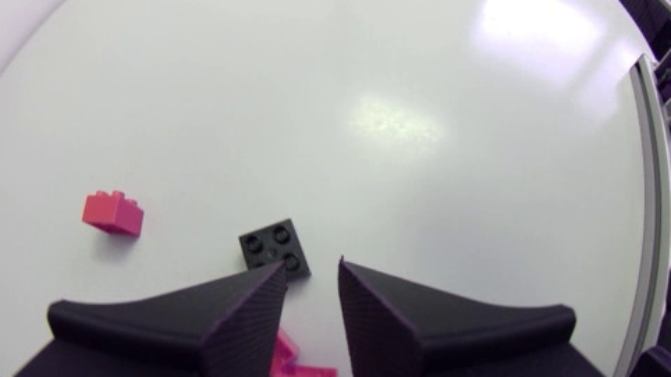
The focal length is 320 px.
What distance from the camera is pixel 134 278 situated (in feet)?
0.570

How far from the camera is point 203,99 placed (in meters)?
0.224

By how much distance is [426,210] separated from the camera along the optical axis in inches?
7.55

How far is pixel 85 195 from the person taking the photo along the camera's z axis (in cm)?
19.5

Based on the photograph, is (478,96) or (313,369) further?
(478,96)

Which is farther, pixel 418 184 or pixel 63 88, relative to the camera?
pixel 63 88

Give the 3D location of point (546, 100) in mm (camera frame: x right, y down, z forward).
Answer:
(187, -75, 226)

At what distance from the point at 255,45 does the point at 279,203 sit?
14.6 centimetres

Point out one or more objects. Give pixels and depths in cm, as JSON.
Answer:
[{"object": "red brick", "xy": [113, 214], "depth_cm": 15.8}, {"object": "white table", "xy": [437, 124], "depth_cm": 21.4}, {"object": "small black brick", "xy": [276, 248], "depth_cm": 16.5}]

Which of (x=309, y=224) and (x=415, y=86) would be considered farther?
(x=415, y=86)

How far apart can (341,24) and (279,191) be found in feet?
0.534

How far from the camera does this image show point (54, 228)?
0.184m

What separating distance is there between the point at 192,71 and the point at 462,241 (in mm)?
245

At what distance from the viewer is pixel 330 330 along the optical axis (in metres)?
0.167

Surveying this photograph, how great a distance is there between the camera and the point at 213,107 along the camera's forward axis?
0.221 m

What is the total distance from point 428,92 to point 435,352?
0.213m

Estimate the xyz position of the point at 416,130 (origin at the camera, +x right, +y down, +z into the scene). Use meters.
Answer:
(0.057, -0.040, 0.213)

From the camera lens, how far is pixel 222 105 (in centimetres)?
22.1
